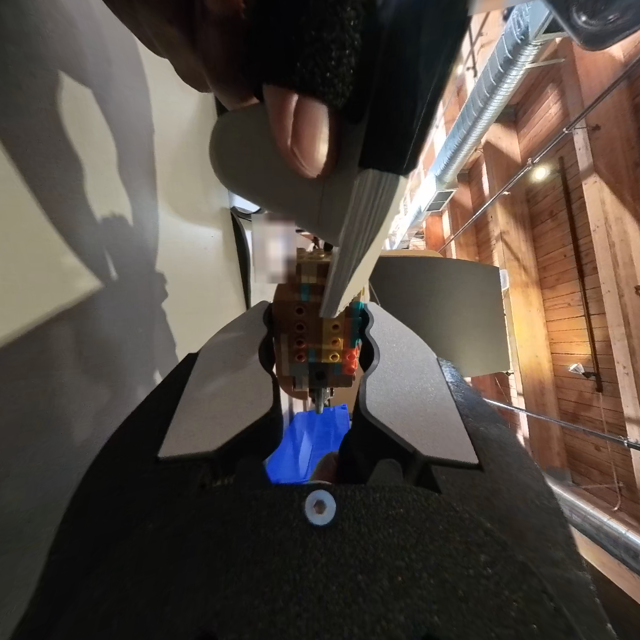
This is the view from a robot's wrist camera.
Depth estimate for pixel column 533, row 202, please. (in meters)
3.329 m

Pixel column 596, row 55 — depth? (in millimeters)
2250 mm

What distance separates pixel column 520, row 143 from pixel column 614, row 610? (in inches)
183.7 in

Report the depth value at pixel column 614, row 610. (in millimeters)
1956 mm

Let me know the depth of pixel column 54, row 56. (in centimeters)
9.2 cm

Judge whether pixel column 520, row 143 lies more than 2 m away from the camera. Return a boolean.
true

